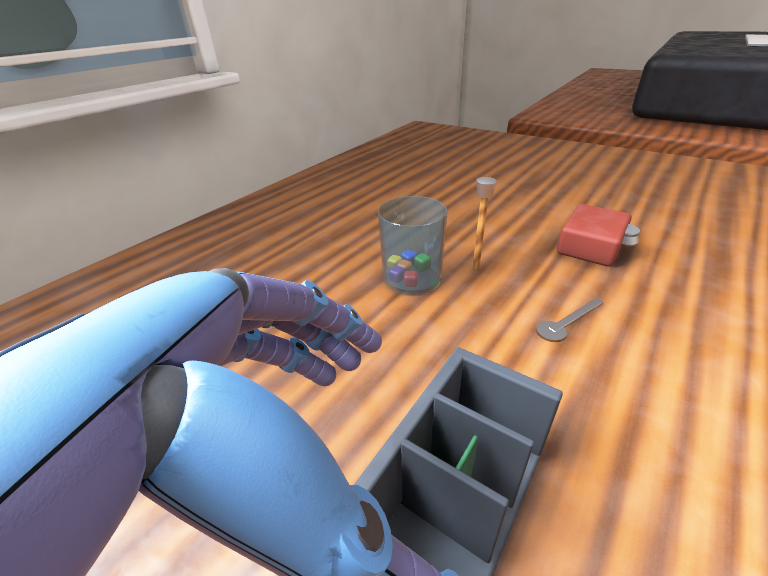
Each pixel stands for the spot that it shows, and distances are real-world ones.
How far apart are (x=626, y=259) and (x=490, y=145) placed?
25.30 inches

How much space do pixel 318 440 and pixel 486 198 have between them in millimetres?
532

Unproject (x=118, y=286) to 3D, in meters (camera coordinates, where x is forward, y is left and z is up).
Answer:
(0.651, 0.439, 0.002)

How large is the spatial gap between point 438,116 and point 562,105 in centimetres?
131.9

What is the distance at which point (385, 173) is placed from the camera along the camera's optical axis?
1.02 metres

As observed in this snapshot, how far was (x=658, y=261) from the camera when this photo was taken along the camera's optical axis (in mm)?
649

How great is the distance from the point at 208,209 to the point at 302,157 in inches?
20.02

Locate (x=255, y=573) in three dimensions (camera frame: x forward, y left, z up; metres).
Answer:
(0.316, 0.103, -0.230)

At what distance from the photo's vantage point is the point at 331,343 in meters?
0.22

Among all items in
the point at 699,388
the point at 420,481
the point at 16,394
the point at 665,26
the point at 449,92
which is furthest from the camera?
the point at 449,92

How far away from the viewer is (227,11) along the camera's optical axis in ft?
4.24

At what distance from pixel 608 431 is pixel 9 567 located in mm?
466

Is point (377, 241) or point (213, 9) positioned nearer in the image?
point (377, 241)

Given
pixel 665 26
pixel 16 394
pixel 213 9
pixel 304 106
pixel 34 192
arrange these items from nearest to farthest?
pixel 16 394 → pixel 34 192 → pixel 213 9 → pixel 304 106 → pixel 665 26

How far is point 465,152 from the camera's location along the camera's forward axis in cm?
112.8

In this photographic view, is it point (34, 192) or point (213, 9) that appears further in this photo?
point (213, 9)

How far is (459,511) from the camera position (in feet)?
0.95

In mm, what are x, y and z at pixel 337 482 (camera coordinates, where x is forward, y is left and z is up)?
(92, 11, -46)

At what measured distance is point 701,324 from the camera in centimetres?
52.6

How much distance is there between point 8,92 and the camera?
93.6cm

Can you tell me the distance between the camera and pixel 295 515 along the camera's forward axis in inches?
3.25
